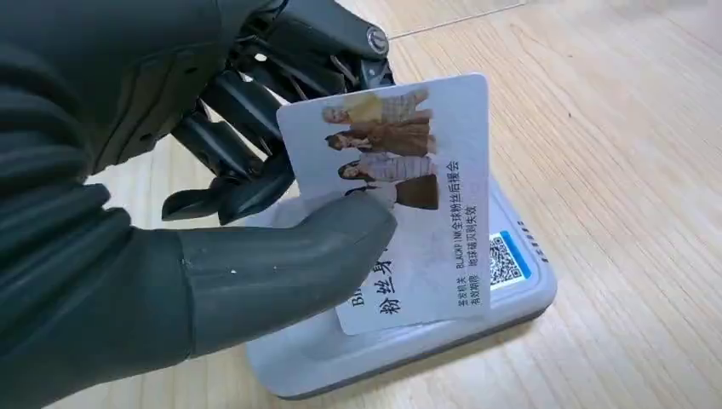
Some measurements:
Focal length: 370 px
Input: Distance, the spot at pixel (393, 327) to the spot at pixel (306, 384), in m?
Output: 0.041
Input: Which of the spot at pixel (467, 66) and the spot at pixel (393, 327) is at the greater distance from the camera?
Output: spot at pixel (467, 66)
Input: Given 0.068 metres, is the spot at pixel (306, 384) nearer the camera than that? (yes/no)
Output: No
